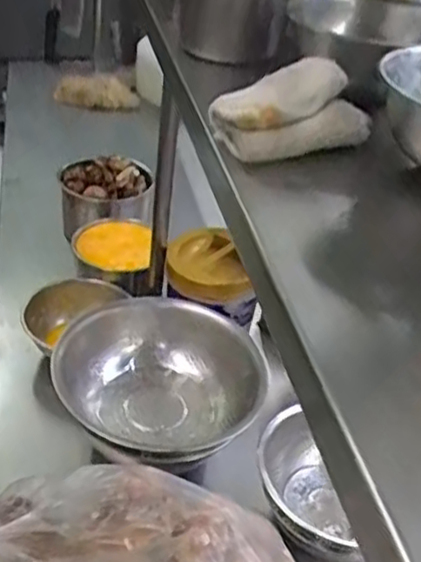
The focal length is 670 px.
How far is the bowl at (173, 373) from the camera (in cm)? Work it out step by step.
Edge pixels: (51, 381), (269, 381)
Actual size ≈ 28.3 cm
Size in pixels = 269 − 51 = 218 px
Distance from the camera = focal length × actual size / size in pixels = 670 × 28.3 / 218 = 87.0 cm
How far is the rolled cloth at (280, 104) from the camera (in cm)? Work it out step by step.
Edge pixels: (214, 136), (347, 76)
Actual size ≈ 11.2 cm
Size in pixels = √((347 − 214)² + (136 − 76)²) = 146 px
Distance from the camera = focal length × actual size / size in pixels = 670 × 11.2 / 146 = 51.4 cm
